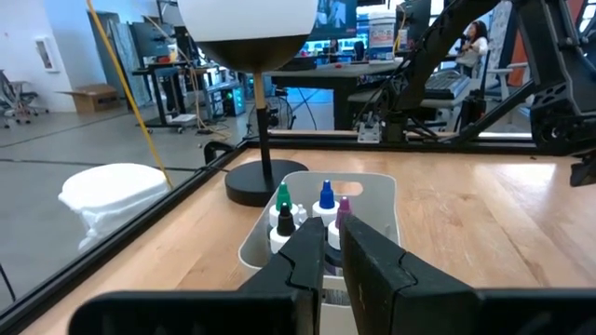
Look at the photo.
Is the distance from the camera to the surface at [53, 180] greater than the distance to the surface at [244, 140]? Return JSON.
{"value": true}
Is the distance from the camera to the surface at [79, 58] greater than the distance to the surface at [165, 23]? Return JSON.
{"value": true}
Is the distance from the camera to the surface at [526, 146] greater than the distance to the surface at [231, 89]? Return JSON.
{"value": false}
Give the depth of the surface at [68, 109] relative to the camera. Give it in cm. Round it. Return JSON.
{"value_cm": 529}
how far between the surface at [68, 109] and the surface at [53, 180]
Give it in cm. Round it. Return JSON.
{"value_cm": 325}
